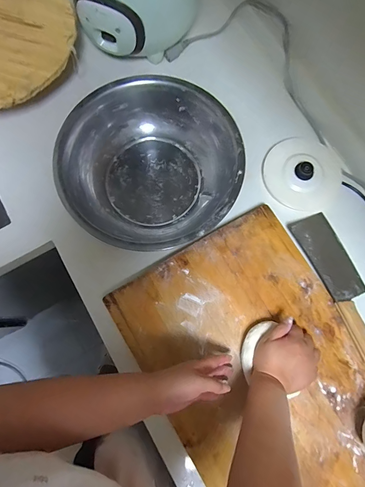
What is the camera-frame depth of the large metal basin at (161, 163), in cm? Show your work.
Edges: (53, 163), (245, 163)
Physical size across the line of sight ≈ 35.8 cm
Apparent size = 245 − 53 = 192 px
Focal length ≈ 290 px
Depth = focal length × physical size / apparent size = 290 × 35.8 / 192 = 54.1 cm
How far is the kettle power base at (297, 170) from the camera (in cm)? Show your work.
Edges: (261, 175), (341, 175)
Physical size across the line of sight ≈ 15.7 cm
Apparent size = 341 − 261 = 80 px
Depth = focal length × physical size / apparent size = 290 × 15.7 / 80 = 56.9 cm
